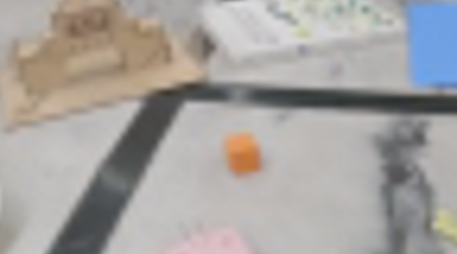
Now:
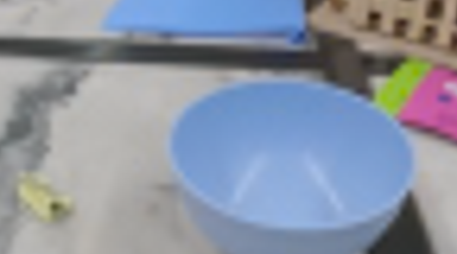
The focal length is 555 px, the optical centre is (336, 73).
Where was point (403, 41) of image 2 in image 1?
out of view
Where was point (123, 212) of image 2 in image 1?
out of view
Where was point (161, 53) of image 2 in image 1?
out of view
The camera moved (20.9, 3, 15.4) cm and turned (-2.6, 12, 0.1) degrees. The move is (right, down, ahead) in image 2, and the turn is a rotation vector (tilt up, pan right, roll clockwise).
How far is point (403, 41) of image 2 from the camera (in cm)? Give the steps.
In image 1: out of view, so can't triangulate
Depth ≈ 62.6 cm
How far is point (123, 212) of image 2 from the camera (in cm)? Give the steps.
In image 1: out of view, so can't triangulate
Depth ≈ 35.3 cm
